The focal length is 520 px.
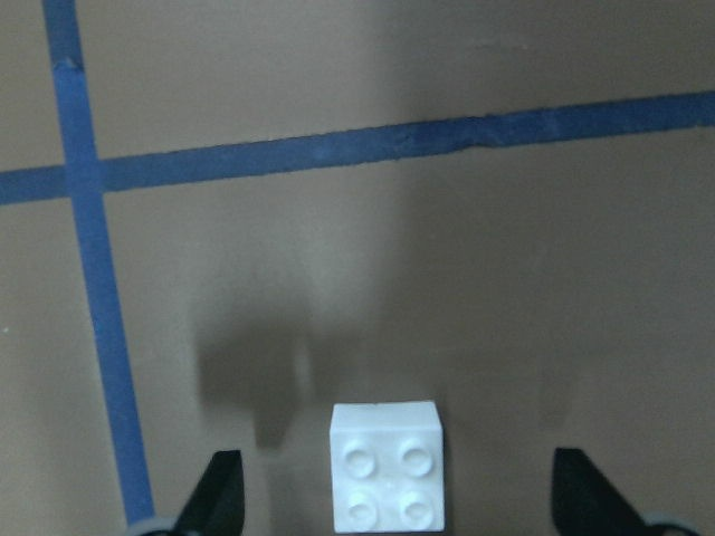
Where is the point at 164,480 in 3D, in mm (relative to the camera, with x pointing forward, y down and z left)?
(171, 70, 65)

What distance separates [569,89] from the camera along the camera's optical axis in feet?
0.504

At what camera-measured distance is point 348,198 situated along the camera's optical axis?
0.159 metres

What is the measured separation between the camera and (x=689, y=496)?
168mm

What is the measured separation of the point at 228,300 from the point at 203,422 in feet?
0.135

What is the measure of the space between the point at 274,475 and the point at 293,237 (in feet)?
0.258

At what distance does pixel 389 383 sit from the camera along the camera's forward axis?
0.545 ft

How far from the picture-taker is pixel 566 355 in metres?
0.163

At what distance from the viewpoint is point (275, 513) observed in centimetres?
17.2

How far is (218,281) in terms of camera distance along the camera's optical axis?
16.3 centimetres

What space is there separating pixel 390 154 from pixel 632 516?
0.365ft

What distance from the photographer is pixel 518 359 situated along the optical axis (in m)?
0.164

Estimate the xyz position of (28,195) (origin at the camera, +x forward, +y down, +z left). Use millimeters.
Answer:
(162, -23, 104)

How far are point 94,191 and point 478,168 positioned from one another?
0.119m
